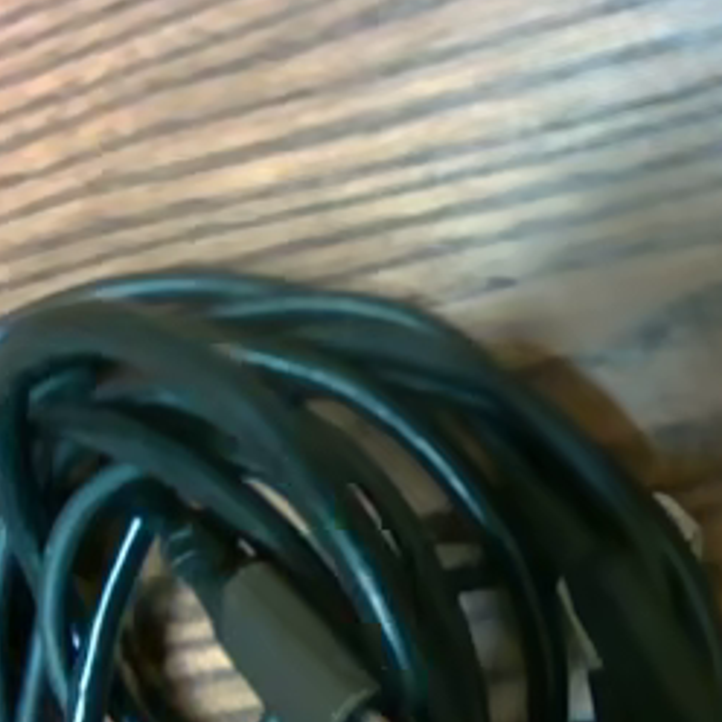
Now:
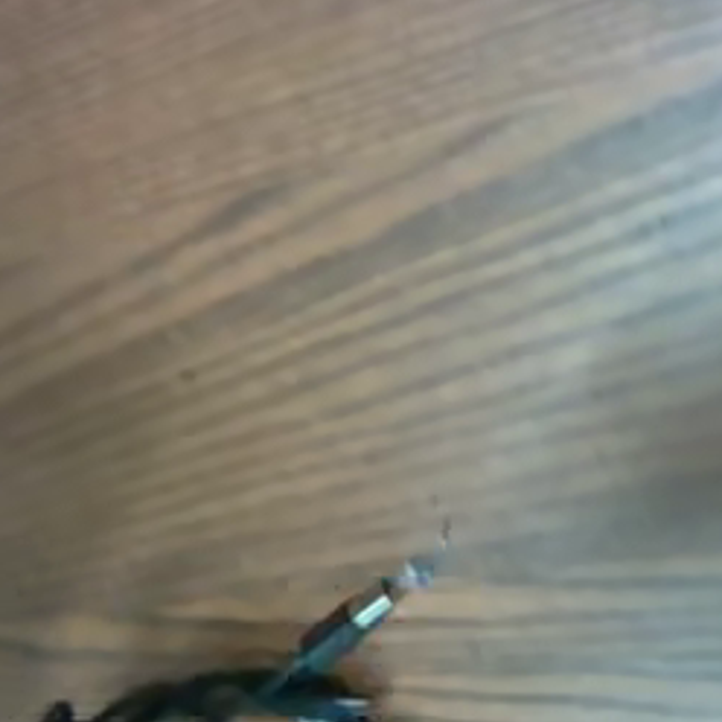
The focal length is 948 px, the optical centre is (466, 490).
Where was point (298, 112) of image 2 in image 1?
[297, 218]
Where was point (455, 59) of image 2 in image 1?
[673, 122]
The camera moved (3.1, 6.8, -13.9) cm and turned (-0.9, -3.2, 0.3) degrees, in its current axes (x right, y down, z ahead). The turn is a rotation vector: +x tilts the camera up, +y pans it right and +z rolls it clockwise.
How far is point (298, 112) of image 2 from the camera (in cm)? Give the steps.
Same point in image 1: (297, 218)
Lens distortion: small
Without the rotation = (297, 218) rotated by (0.9, 3.2, -0.3) degrees = (349, 205)
Shift in y = 205 - 112 = 93 px
Pixels from centre = 205 - 490 = -285 px
Depth = (focal length · move down - pixels from centre · move ahead) / shift = (948 · 6.8 - (-285) · (-13.9)) / 93 = (6446.4 - 3961.5) / 93 = 2484.9 / 93 = 26.7 cm
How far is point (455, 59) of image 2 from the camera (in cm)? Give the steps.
Same point in image 1: (673, 122)
Lens distortion: small
Without the rotation = (673, 122) rotated by (0.9, 3.2, -0.3) degrees = (729, 98)
Shift in x = 729 - 455 = 274 px
Pixels from centre = 729 - 466 = 263 px
Depth = (focal length · move right - pixels from centre · move ahead) / shift = (948 · 3.1 - 263 · (-13.9)) / 274 = (2938.8 - (-3655.7)) / 274 = 6594.5 / 274 = 24.1 cm
